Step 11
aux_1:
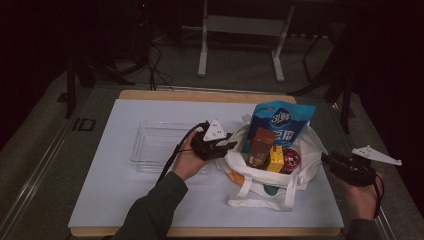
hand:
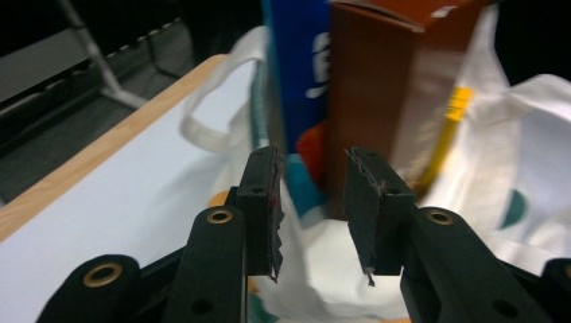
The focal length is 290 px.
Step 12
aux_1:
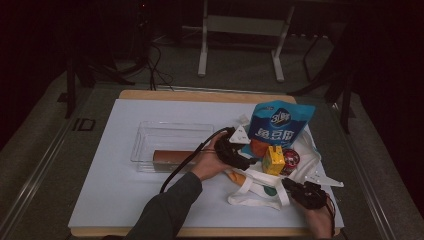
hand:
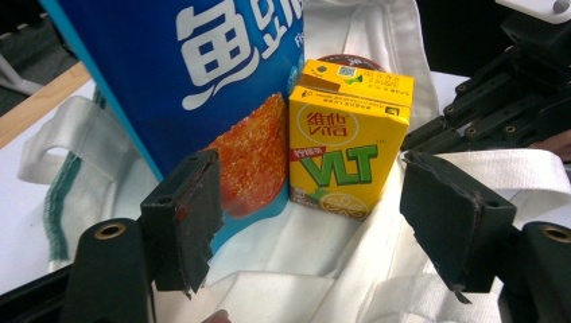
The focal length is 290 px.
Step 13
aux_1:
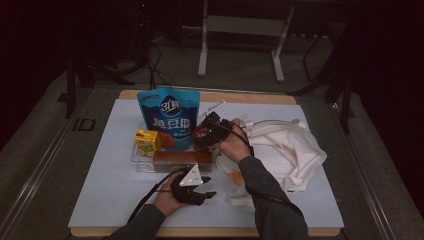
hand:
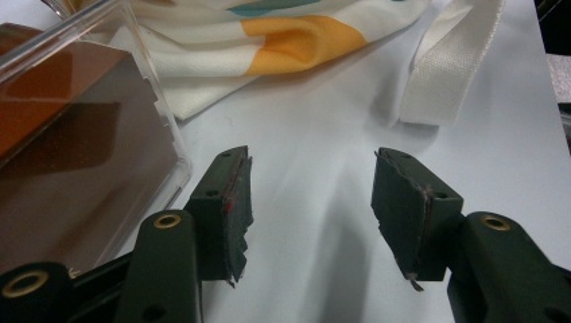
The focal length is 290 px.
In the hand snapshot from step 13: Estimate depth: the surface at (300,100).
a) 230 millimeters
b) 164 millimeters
b
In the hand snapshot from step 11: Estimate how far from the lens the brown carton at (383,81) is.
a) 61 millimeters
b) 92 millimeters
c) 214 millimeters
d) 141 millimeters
d
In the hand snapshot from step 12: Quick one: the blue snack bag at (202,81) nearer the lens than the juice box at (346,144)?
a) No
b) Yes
b
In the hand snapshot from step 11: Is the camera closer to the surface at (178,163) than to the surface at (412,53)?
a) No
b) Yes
a
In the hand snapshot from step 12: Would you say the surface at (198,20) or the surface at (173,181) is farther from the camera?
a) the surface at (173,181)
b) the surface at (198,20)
b
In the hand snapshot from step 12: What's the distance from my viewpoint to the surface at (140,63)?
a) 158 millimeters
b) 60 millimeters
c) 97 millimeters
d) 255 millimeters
c
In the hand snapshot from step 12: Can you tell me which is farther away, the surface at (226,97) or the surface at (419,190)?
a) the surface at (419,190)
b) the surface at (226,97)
b
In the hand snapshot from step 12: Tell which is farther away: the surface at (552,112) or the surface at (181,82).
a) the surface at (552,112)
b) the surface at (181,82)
a
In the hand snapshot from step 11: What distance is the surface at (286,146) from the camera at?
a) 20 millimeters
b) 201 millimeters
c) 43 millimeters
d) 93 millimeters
b
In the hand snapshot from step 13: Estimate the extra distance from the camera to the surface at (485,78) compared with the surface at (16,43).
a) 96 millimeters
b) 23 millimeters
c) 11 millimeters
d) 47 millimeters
a
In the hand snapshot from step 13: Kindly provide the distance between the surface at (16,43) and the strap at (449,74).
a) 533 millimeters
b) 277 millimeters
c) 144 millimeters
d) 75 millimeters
c
